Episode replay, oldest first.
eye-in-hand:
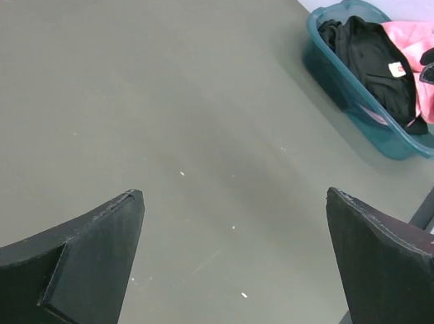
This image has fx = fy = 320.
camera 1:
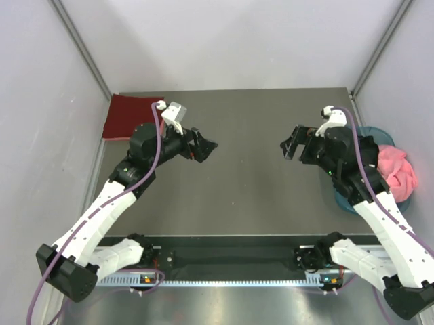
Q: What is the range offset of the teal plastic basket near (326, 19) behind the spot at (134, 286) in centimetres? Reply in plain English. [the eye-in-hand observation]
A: The depth gap between the spot at (134, 286) and the farther teal plastic basket near (326, 19) is 25.0 centimetres.
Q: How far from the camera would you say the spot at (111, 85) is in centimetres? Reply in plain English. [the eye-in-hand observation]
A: The spot at (111, 85) appears at a camera distance of 50.4 centimetres.
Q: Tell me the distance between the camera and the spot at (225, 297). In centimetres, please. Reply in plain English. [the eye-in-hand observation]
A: The depth at the spot at (225, 297) is 41.4 centimetres.
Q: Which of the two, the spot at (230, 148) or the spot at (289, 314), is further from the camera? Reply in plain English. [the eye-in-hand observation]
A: Out of the spot at (230, 148) and the spot at (289, 314), the one further from the camera is the spot at (230, 148).
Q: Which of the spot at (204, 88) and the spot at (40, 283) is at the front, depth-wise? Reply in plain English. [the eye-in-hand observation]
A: Out of the spot at (204, 88) and the spot at (40, 283), closest to the camera is the spot at (40, 283).
